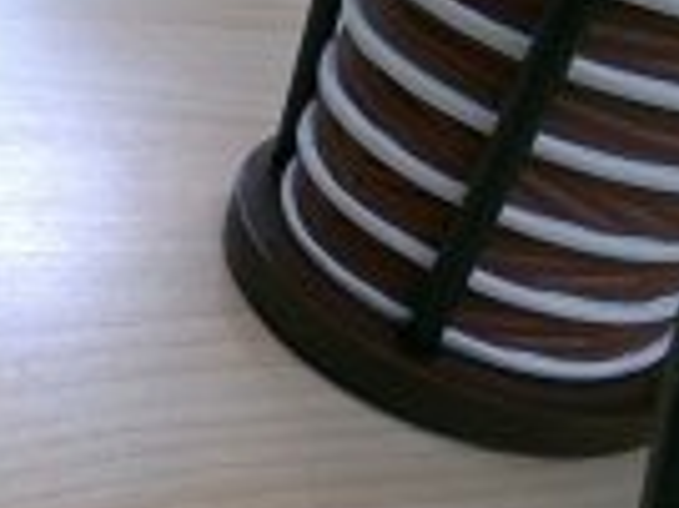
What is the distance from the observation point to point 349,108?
0.21m

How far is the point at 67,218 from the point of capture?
0.764 feet

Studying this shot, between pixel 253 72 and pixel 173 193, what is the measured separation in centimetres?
8.1

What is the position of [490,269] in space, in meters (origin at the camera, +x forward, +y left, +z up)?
(0.202, -0.025, -0.003)

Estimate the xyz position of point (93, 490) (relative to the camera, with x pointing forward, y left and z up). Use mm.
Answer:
(171, 40, -38)

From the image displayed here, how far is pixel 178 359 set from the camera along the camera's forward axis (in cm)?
20.6

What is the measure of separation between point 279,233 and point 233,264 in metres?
0.01

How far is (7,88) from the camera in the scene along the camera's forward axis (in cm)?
27.2

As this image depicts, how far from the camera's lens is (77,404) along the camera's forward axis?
18.6cm

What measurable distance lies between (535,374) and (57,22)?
177mm

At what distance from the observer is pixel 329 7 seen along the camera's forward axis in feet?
0.76

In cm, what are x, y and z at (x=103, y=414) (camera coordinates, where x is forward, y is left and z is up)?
(18.7, 4.1, -2.8)

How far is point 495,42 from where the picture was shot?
0.19m

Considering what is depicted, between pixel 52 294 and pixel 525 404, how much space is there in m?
0.09

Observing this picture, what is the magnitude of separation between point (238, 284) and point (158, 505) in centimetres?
6.7

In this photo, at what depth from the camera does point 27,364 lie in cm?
19.1

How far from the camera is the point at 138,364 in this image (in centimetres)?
20.1
